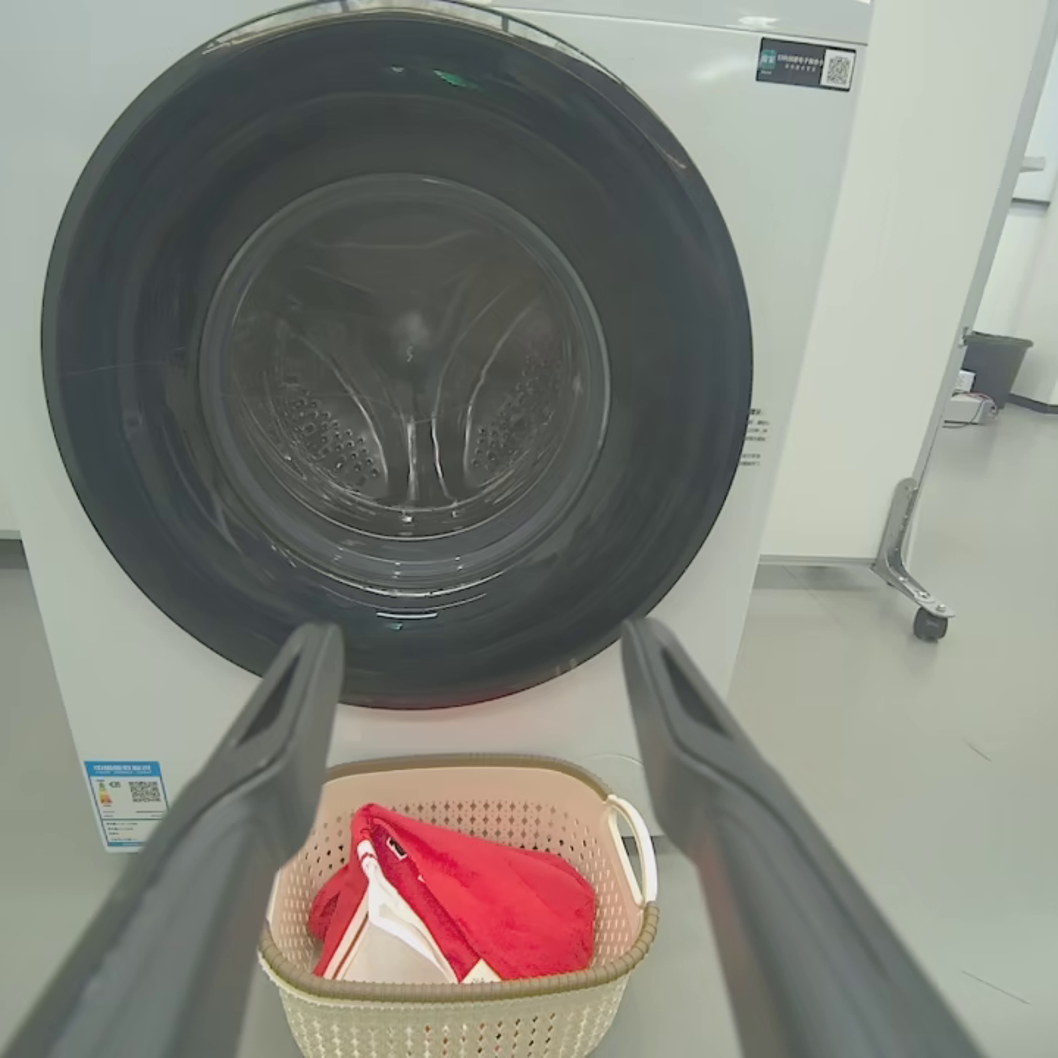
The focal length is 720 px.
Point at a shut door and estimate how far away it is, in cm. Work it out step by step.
Position in the image: (686, 369)
Edges: (41, 354), (751, 354)
Apparent size = 751 - 41 = 710 px
Physical size ≈ 47.1 cm
Distance from the camera = focal length × physical size / apparent size = 720 × 47.1 / 710 = 47.8 cm
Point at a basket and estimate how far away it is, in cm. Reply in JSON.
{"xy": [468, 772], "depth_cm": 61.9}
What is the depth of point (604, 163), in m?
0.438
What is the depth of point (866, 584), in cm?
131.6
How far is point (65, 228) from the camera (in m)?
0.442
